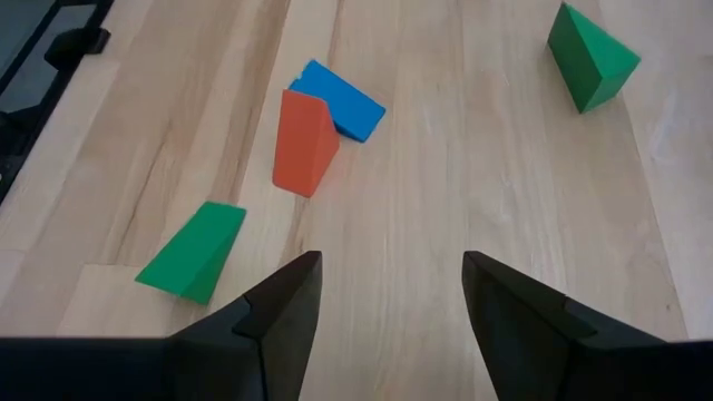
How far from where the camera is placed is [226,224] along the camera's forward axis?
0.706 ft

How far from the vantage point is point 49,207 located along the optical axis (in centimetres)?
24.6

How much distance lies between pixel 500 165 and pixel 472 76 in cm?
7.0

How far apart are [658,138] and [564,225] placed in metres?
0.078

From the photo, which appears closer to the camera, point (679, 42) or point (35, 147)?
point (679, 42)

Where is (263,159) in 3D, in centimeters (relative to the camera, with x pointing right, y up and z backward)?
(-6.2, 2.7, -23.6)

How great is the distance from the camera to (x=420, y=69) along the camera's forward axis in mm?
249

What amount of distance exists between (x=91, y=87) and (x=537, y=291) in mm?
354

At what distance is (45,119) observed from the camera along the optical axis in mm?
287

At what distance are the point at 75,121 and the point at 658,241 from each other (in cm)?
39.1

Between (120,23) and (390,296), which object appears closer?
(390,296)

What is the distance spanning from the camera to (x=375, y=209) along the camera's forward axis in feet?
0.685

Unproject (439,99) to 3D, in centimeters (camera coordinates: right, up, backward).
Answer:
(5.3, 6.6, -23.6)

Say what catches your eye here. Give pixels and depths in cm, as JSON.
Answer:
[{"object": "green wedge", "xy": [193, 252], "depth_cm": 20.1}]

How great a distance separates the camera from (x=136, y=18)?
12.82 inches

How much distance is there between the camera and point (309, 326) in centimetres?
8.9

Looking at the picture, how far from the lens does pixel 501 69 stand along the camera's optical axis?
238 mm

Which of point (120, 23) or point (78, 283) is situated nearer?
point (78, 283)
